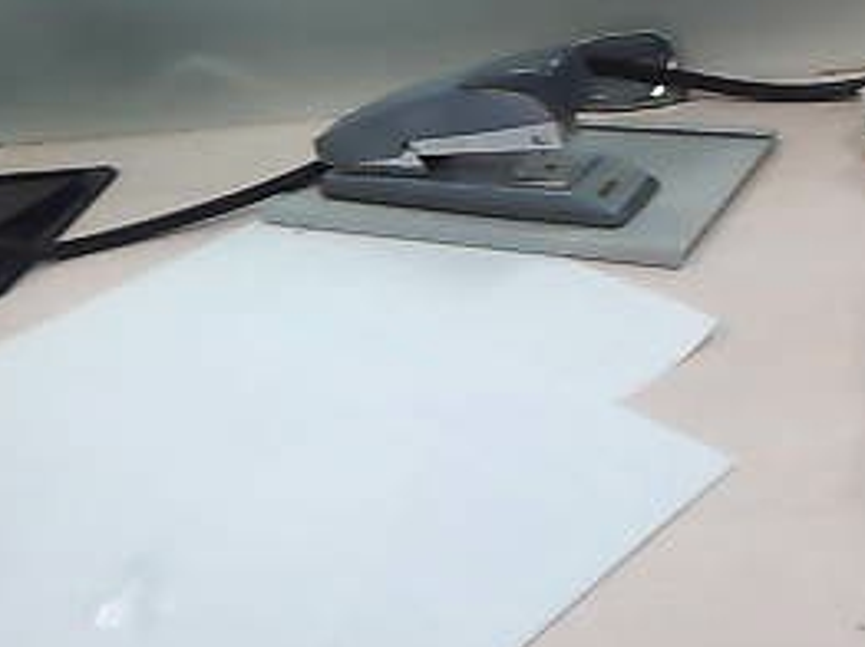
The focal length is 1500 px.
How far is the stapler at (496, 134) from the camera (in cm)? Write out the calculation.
Actual size ≈ 5.8 cm
Edges: (496, 61), (496, 216)
Apparent size = 216 - 61 = 155 px
Distance from the camera = focal length · actual size / apparent size = 1500 · 5.8 / 155 = 56.1 cm
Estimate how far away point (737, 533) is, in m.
0.374
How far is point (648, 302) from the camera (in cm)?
48.1
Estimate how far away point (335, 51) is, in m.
0.664
